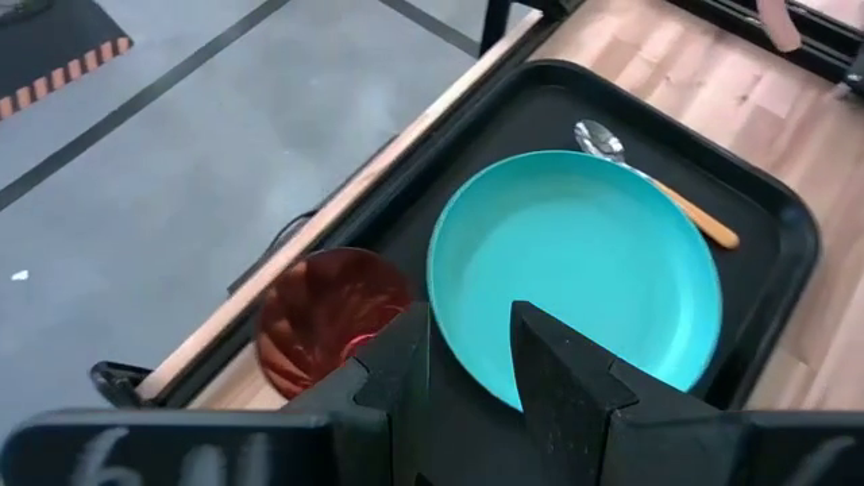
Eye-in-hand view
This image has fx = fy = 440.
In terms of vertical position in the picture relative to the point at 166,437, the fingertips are further up.
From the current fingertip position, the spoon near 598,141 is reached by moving 0.160m right, 0.003m up and 0.373m forward.
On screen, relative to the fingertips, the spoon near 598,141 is higher.
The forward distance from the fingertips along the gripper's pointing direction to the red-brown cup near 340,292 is 0.132m.
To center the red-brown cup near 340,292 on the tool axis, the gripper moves 0.065m left and 0.056m down.
